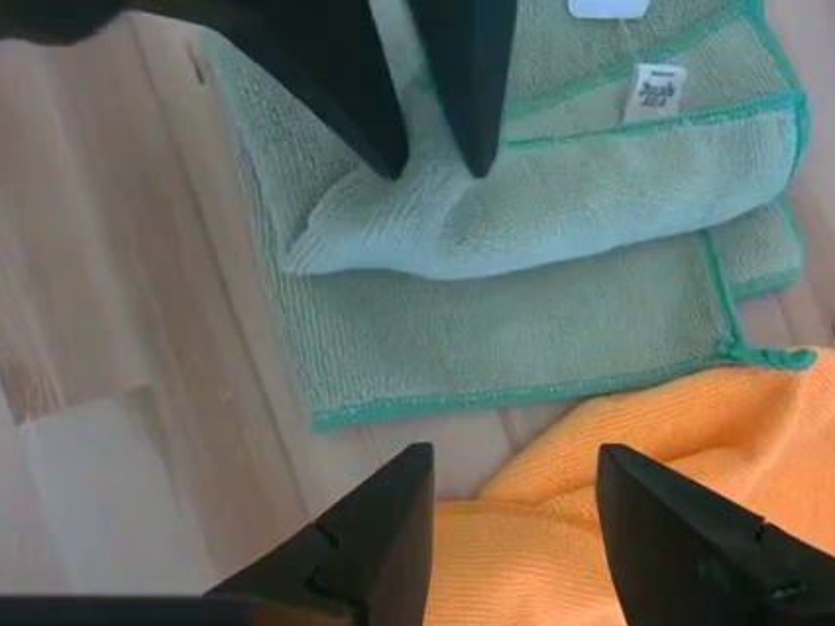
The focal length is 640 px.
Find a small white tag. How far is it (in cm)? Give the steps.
Location: (653, 104)
Opposite edges: (649, 118), (661, 66)
Size in the image = sqrt((661 - 649)**2 + (118 - 66)**2) = 53 px
True size ~ 2.1 cm
Distance from the camera = focal length * true size / size in the image = 640 * 2.1 / 53 = 25.4 cm
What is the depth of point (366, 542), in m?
0.069
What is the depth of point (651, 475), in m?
0.090
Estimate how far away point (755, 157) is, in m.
0.248
